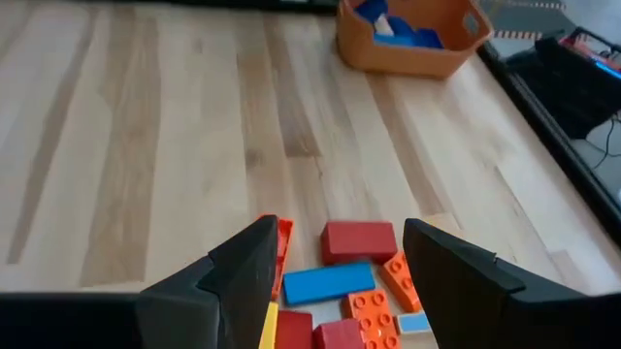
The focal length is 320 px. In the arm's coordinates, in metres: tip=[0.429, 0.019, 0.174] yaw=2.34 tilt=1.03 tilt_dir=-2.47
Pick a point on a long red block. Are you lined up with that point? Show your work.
Long red block: at (337, 333)
Spot straight below the gripper: (296, 332)
Offset right in the image ≈ 0.028 m
Offset up in the image ≈ -0.002 m
Image right, in the arm's axes = (cos(yaw), sin(yaw)) = (cos(2.34), sin(2.34)) = (-0.696, 0.718)
Image up, in the arm's axes = (-sin(yaw), cos(yaw)) = (-0.718, -0.696)
Move = offset right · image right + offset up · image up = 0.028 · (-0.696, 0.718) + (-0.002) · (-0.718, -0.696) = (-0.018, 0.021) m
Target = tip + move = (0.429, 0.019) + (-0.018, 0.021) = (0.411, 0.040) m
Distance to move = √((-0.018)² + 0.021²) = 0.028 m
Lined up (within 0.02 m)? 0.028 ≥ 0.02, so no
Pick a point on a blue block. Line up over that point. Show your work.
Blue block: at (320, 284)
Spot straight below the gripper: (296, 332)
Offset right in the image ≈ 0.019 m
Offset up in the image ≈ 0.036 m
Image right, in the arm's axes = (cos(yaw), sin(yaw)) = (cos(2.34), sin(2.34)) = (-0.696, 0.718)
Image up, in the arm's axes = (-sin(yaw), cos(yaw)) = (-0.718, -0.696)
Move = offset right · image right + offset up · image up = 0.019 · (-0.696, 0.718) + 0.036 · (-0.718, -0.696) = (-0.039, -0.011) m
Target = tip + move = (0.429, 0.019) + (-0.039, -0.011) = (0.390, 0.008) m
Distance to move = √((-0.039)² + (-0.011)²) = 0.041 m
Lined up to begin with (within 0.02 m)? 0.041 ≥ 0.02, so no
